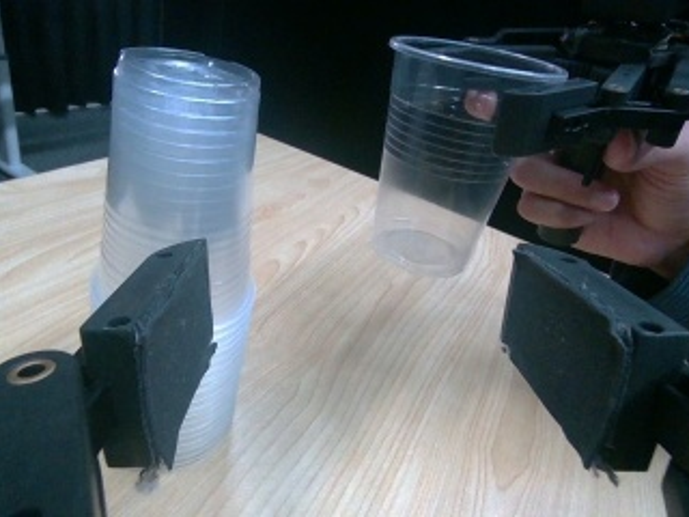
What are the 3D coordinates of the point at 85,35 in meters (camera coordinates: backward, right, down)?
(-1.995, -1.159, -0.997)

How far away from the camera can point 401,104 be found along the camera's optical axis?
0.198m

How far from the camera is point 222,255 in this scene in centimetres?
17.9

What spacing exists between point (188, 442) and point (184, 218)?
0.381 feet

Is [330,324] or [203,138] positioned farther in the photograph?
[330,324]

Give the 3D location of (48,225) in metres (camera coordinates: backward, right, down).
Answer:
(-0.371, -0.246, -0.028)

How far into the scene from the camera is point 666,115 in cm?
17.8

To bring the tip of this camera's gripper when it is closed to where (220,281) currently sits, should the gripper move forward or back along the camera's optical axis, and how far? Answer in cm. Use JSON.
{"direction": "forward", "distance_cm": 7.0}

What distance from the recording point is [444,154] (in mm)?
194

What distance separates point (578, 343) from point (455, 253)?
0.141 m

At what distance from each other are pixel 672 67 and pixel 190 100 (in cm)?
19.8

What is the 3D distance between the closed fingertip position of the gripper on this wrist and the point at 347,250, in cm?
34.4

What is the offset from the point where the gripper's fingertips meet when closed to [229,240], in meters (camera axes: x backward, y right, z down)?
(-0.067, -0.048, -0.014)

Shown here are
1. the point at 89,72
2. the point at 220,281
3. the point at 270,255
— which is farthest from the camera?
the point at 89,72

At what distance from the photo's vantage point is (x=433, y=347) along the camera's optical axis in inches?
14.09

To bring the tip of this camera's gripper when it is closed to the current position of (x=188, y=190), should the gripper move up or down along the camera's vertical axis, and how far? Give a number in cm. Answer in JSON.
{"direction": "up", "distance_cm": 3.0}

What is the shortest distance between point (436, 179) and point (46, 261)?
11.49 inches

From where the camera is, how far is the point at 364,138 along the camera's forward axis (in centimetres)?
109.3

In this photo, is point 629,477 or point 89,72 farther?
point 89,72

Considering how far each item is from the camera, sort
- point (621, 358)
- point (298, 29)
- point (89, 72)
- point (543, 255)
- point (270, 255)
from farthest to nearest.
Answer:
point (89, 72)
point (298, 29)
point (270, 255)
point (543, 255)
point (621, 358)

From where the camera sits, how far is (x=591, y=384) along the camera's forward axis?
0.260 ft

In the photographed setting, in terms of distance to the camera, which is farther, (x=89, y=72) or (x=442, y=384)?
(x=89, y=72)

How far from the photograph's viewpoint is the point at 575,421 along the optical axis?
0.083m

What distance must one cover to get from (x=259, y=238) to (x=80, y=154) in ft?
5.486

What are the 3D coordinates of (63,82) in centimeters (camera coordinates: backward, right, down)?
(-199.8, -126.0, -78.8)

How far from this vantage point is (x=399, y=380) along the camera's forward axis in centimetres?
31.8

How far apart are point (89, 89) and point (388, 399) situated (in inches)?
93.71
